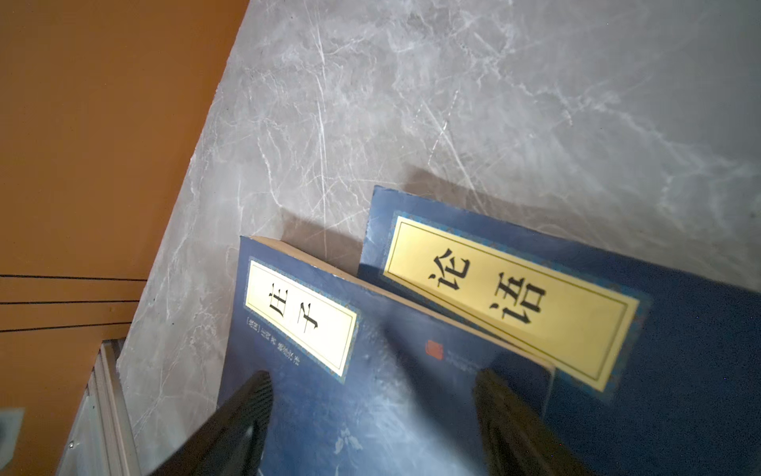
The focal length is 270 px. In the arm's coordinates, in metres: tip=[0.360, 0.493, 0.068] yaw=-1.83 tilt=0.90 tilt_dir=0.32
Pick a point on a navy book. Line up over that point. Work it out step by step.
Navy book: pixel (648, 336)
Going straight down, the gripper lands at: (402, 369)
Error right in the image ~ 0.081 m
Error up in the image ~ 0.016 m
Image right, in the arm's axes = (cos(yaw), sin(yaw)) = (cos(-1.83), sin(-1.83)) = (-0.256, -0.967)
Image up, in the arm's axes = (-sin(yaw), cos(yaw)) = (0.967, -0.256)
Move = error right * image right + error up * image up = 0.081 * (-0.256, -0.967) + 0.016 * (0.967, -0.256) = (-0.005, -0.082) m
New position = tip + move = (0.360, 0.493) + (-0.005, -0.082) = (0.355, 0.411) m
Length of the move = sqrt((-0.005)**2 + (-0.082)**2) = 0.082 m
Already lined up (within 0.02 m)? 0.082 >= 0.02, so no
